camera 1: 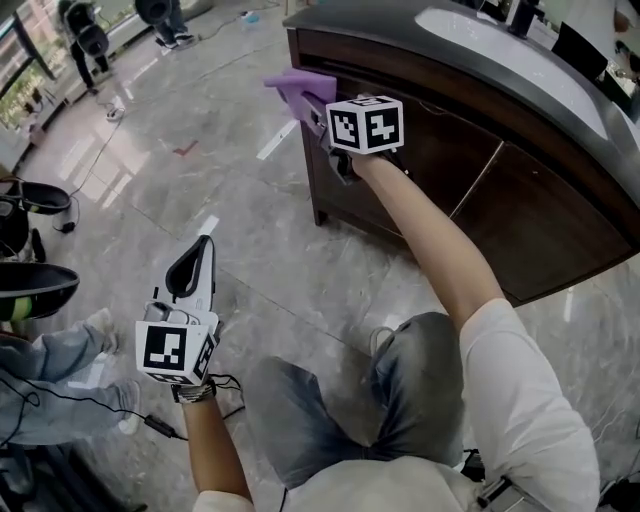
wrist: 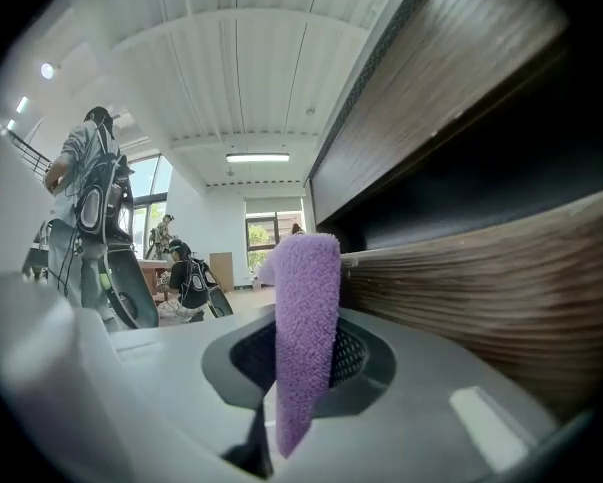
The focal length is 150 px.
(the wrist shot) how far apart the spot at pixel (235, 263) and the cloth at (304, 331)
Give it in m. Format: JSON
{"value_m": 4.28}
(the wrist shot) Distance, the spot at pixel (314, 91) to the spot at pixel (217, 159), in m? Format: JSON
{"value_m": 2.43}
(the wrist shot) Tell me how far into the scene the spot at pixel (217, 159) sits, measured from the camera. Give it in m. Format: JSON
{"value_m": 2.81}
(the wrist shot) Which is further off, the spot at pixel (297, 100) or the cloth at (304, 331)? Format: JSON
{"value": "spot at pixel (297, 100)"}
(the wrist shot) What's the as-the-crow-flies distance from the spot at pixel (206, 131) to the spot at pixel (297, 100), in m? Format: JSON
{"value_m": 1.64}
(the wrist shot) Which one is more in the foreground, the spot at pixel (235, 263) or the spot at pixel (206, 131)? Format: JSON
{"value": "spot at pixel (206, 131)"}
